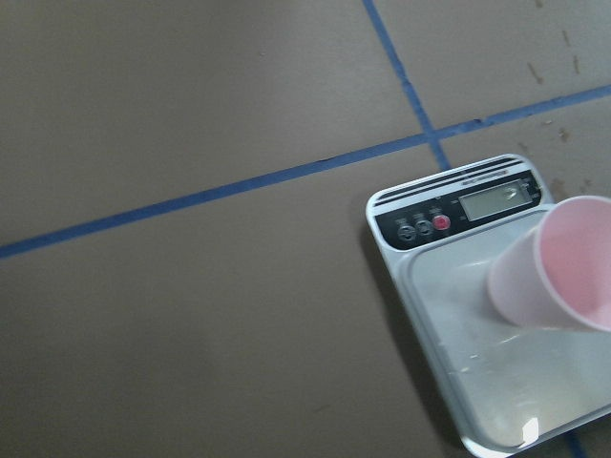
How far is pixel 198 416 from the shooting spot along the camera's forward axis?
1.046 feet

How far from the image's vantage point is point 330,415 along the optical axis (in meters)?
0.32

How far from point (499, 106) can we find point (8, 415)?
46.7 cm

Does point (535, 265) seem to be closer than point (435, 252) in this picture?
Yes

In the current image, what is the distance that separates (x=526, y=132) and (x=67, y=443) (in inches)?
17.45

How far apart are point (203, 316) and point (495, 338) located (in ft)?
0.70

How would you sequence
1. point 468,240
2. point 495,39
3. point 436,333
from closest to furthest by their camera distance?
1. point 436,333
2. point 468,240
3. point 495,39

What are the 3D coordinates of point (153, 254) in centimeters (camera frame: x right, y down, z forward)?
(-12.0, 1.8, 34.9)

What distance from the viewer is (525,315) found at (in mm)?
286

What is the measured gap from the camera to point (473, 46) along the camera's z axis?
1.375 feet

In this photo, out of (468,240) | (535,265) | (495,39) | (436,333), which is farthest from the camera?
(495,39)

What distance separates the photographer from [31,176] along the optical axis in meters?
0.36

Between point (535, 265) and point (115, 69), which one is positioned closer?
point (535, 265)

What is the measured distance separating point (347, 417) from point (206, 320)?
0.416ft

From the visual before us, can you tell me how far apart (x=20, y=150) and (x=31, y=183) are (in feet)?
0.11

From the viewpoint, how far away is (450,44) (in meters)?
0.42

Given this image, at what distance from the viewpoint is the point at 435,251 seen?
1.073 feet

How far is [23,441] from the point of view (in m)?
0.31

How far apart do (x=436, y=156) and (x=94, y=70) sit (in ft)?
1.02

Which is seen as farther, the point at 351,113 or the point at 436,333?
the point at 351,113

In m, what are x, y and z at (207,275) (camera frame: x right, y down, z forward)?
(-0.077, 0.034, 0.347)

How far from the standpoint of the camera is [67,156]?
368 mm

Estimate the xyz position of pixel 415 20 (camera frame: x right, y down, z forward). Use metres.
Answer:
(0.105, -0.202, 0.424)
